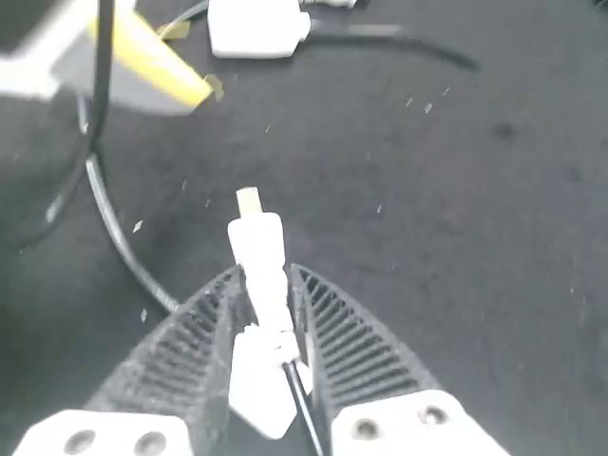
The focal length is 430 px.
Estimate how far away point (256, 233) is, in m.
0.127
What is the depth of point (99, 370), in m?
0.182
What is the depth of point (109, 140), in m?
0.214
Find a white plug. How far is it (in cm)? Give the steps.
Position in the image: (260, 28)
Endpoints: (209, 29), (310, 29)
Span in pixels = 310 - 209 = 101 px
Physical span ~ 5.7 cm
Distance = focal length * physical span / span in pixels = 430 * 5.7 / 101 = 24.3 cm
